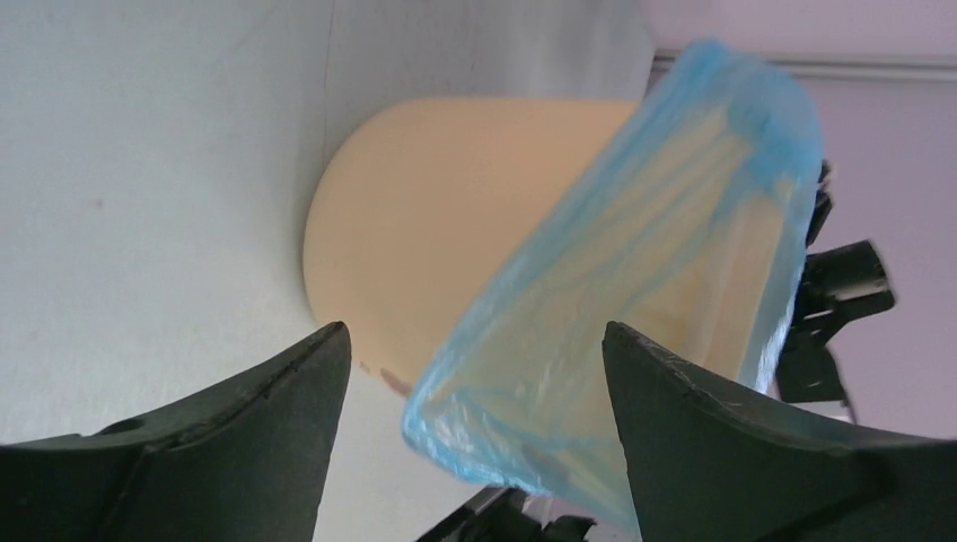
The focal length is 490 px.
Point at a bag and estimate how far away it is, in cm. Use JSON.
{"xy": [663, 251], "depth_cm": 18.1}
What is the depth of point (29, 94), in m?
0.178
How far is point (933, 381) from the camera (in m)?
0.705
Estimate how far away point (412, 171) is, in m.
0.244
